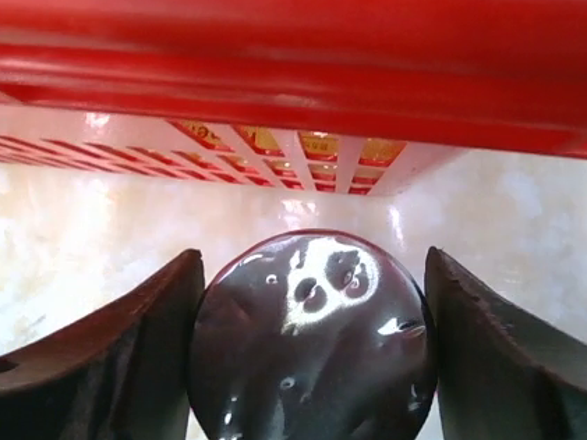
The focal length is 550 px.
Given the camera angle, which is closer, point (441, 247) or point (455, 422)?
point (455, 422)

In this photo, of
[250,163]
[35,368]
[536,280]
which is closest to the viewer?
[35,368]

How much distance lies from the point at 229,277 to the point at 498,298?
57mm

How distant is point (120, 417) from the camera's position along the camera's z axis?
0.09 metres

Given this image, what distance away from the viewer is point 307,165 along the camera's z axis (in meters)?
0.17

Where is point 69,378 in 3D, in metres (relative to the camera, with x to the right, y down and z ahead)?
(-0.028, 0.020, 0.072)

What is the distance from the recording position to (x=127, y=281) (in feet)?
0.94

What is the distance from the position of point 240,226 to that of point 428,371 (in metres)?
0.18

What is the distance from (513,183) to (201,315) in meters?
0.20

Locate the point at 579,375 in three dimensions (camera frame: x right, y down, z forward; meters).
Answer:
(0.038, 0.021, 0.070)

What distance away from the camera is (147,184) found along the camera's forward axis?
0.29 m

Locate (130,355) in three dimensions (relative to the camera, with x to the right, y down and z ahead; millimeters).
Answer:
(-26, 22, 91)

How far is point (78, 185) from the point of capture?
296 millimetres

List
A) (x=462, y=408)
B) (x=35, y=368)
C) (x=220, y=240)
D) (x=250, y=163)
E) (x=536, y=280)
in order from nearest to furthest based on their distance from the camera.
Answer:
(x=35, y=368) < (x=462, y=408) < (x=250, y=163) < (x=536, y=280) < (x=220, y=240)

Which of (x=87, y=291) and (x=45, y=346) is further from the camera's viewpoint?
(x=87, y=291)

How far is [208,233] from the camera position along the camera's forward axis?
28.3 cm

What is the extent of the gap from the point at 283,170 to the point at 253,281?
0.09 m

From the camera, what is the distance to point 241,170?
0.22 meters

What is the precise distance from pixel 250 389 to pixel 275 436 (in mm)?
11

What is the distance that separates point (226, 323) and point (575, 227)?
20.5 cm

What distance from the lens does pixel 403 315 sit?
0.379 ft

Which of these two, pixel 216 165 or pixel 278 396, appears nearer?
pixel 278 396

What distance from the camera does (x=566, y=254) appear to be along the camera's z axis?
10.09 inches
